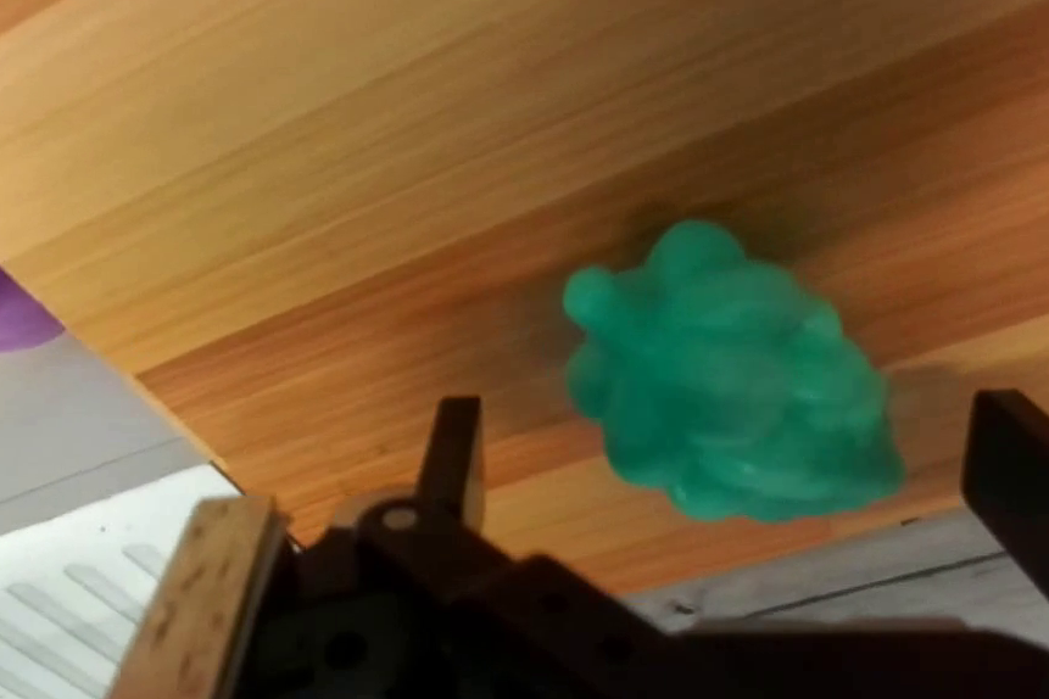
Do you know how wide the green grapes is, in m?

0.040

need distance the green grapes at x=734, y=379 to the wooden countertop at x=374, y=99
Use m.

0.068

